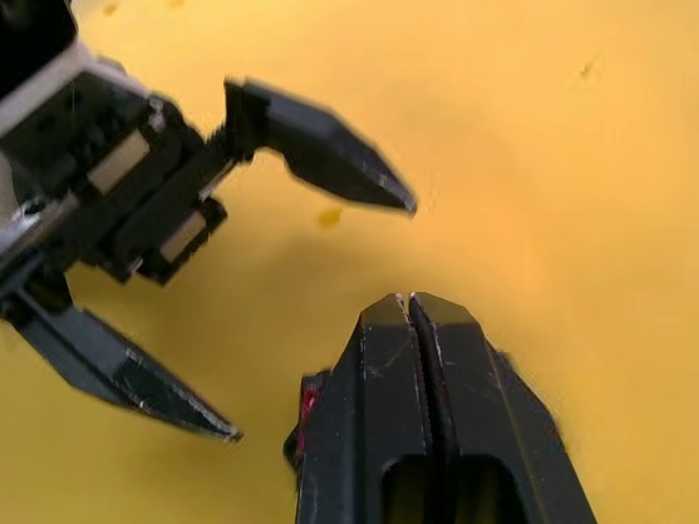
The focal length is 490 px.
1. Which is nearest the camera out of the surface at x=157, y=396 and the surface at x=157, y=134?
the surface at x=157, y=396
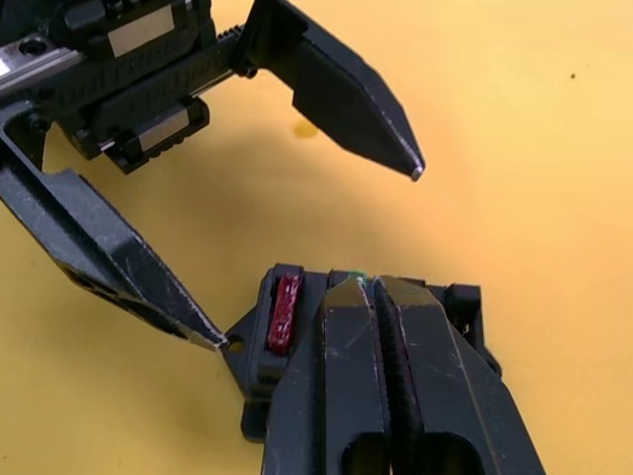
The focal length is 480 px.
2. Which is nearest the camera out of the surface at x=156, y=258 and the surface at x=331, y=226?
the surface at x=156, y=258
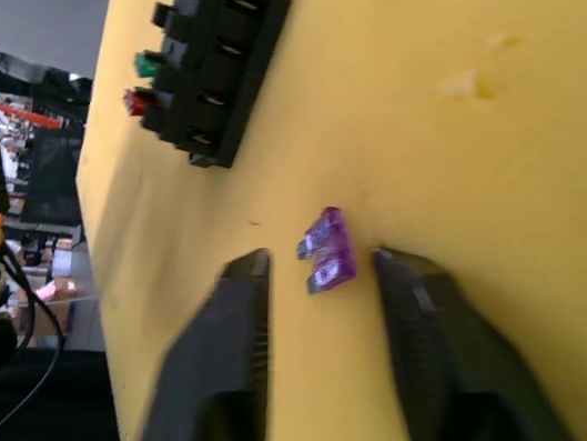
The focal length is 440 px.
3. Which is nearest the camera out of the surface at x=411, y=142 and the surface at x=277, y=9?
the surface at x=411, y=142
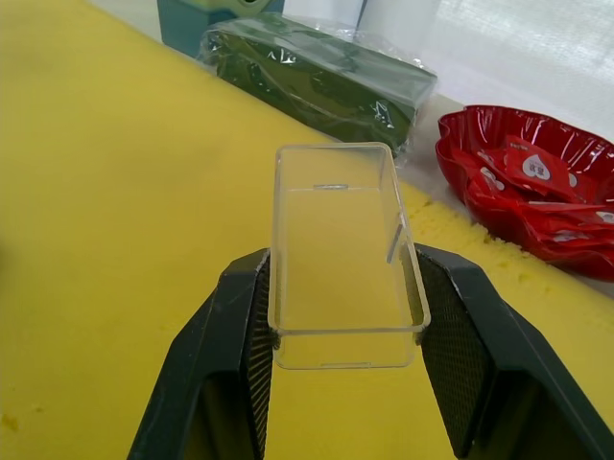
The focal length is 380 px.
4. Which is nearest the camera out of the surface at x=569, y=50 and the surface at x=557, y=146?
the surface at x=557, y=146
